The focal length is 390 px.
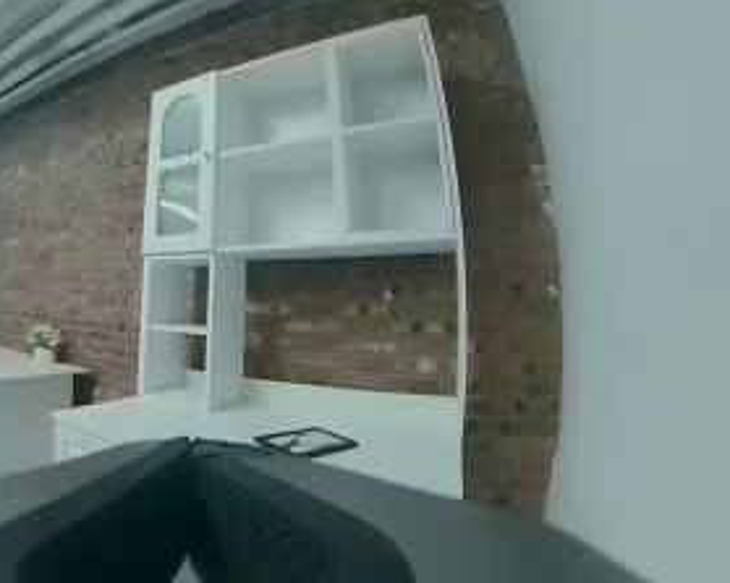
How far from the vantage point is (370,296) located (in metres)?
1.415

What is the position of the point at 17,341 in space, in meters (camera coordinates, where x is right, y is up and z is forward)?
(-1.961, -0.370, 1.698)

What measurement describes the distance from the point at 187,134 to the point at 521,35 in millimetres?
1228

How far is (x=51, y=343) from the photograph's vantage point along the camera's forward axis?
1535mm

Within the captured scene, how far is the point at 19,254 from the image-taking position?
173.6 cm

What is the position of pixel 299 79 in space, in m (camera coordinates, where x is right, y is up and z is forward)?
(-0.185, 0.746, 1.294)

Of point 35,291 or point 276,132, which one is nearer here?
point 276,132

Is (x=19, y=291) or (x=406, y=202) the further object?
(x=19, y=291)

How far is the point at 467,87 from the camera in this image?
4.579ft

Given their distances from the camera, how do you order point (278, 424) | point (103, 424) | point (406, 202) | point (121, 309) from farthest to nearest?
point (121, 309)
point (406, 202)
point (278, 424)
point (103, 424)

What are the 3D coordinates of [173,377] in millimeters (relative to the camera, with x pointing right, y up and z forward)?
(-679, -343, 1349)

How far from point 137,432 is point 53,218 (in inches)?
63.85

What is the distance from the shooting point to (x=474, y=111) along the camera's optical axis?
54.68 inches

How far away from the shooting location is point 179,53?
1.613 metres

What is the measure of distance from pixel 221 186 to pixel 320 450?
2.808 feet

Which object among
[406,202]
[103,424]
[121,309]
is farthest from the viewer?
[121,309]

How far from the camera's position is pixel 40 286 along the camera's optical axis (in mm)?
1684

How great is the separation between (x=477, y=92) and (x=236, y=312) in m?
1.148

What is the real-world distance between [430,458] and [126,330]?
1372mm

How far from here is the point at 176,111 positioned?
48.47 inches

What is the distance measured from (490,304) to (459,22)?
1030 millimetres

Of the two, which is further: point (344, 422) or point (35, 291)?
point (35, 291)

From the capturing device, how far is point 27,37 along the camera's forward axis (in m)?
1.288
